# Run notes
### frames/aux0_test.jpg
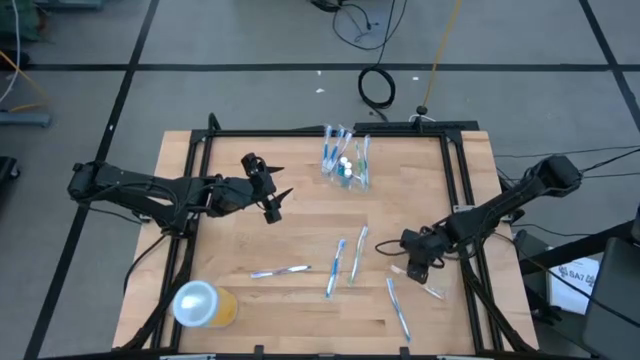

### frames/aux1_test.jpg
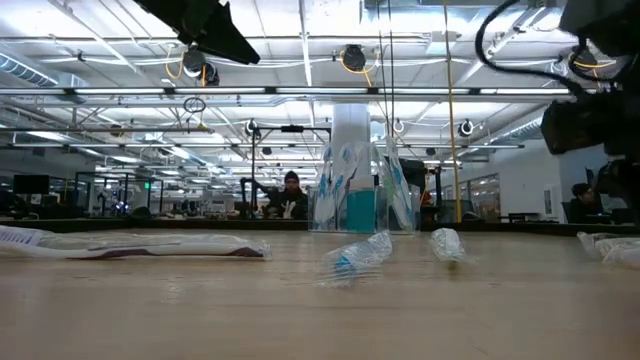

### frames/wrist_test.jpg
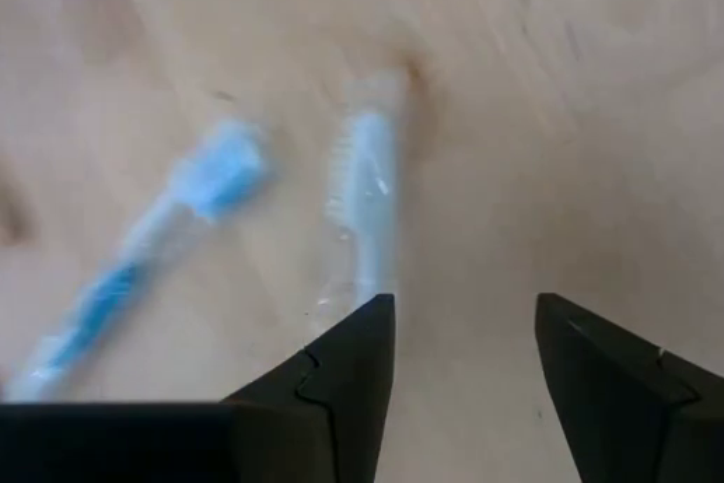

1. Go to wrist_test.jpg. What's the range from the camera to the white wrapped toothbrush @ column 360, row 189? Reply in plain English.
From the lens, the white wrapped toothbrush @ column 360, row 189 is about 13.0 centimeters away.
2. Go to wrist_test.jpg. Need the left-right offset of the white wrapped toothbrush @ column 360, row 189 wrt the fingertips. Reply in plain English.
Compared with the fingertips, the white wrapped toothbrush @ column 360, row 189 sits off to the side by 2.8 centimeters to the left.
